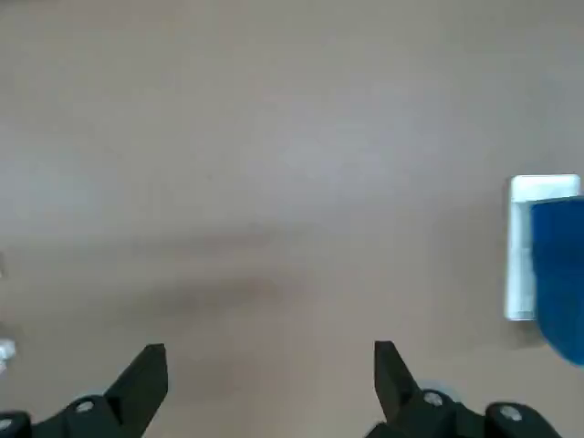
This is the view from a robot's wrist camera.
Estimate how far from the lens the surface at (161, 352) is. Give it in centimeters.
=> 13.7 cm.
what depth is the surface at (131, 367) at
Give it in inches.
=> 4.7 in.
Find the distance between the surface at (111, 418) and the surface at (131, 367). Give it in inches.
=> 1.2 in.
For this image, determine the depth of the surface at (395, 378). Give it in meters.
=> 0.110 m.
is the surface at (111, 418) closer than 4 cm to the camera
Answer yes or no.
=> No.
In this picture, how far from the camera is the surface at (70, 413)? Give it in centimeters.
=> 9.3 cm.
